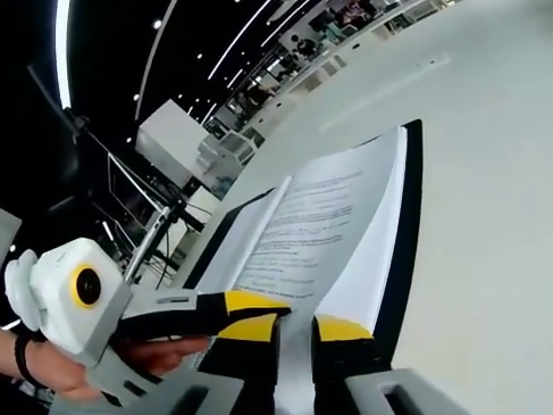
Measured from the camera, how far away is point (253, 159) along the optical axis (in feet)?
2.758

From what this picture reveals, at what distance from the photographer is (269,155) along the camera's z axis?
0.668 meters

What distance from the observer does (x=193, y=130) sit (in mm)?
4518

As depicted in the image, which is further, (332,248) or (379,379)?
(332,248)

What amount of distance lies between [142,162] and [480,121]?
5.514 meters

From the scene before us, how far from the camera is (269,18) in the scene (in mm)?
4631

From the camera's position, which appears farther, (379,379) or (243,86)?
(243,86)

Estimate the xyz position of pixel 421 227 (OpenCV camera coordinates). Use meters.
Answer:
(0.092, 0.013, 0.133)

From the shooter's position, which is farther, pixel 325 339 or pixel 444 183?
pixel 444 183

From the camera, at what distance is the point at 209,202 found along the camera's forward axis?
2139 mm

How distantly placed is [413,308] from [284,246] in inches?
5.83

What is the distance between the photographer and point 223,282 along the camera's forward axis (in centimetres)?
30.4

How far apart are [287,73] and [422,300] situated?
5.609 metres

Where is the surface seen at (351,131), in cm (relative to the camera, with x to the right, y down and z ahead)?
(11.0, -11.4, 33.1)

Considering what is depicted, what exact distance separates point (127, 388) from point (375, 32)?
2551mm

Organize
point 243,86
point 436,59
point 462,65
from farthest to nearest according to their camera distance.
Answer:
1. point 243,86
2. point 436,59
3. point 462,65

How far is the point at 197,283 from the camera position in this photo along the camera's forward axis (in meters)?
0.414

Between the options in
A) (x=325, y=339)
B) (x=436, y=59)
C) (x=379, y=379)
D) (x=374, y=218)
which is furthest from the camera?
(x=436, y=59)

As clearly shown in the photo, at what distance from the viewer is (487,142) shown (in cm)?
12.0

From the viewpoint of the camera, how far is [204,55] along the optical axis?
163.94 inches

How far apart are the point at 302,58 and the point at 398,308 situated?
5574mm

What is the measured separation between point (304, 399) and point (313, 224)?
15.4 cm

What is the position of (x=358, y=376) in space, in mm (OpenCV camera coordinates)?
(27, 57, 63)
